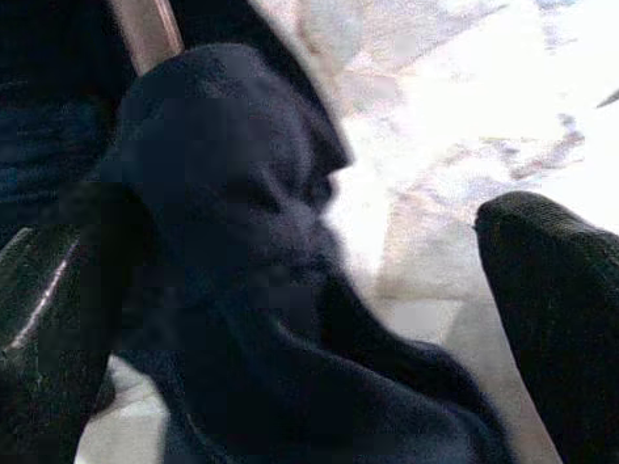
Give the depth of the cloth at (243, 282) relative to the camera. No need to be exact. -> About 8 cm
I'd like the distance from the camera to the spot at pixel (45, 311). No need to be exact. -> About 6 cm
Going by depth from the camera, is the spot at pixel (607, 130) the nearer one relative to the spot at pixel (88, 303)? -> No
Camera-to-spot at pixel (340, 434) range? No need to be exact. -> About 8 cm
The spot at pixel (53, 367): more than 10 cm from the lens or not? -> No
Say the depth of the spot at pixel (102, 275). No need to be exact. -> About 7 cm
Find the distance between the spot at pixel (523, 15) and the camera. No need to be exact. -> About 108 cm
